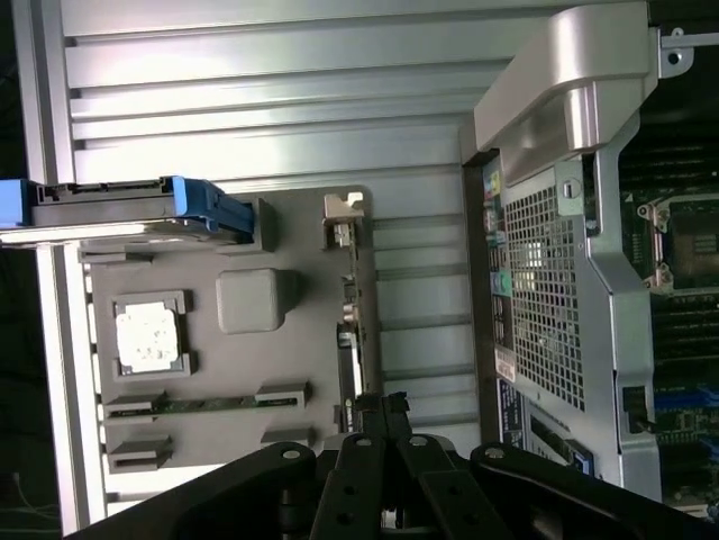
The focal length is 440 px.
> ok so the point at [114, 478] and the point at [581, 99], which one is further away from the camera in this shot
The point at [114, 478], it's more distant.
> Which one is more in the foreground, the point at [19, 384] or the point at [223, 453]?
Closer: the point at [223, 453]
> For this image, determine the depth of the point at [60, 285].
Looks like 13.7 inches.
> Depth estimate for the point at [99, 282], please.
Maybe 13.4 inches.
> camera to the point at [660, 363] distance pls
Around 13.1 inches.
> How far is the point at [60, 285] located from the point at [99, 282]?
~1.4 inches
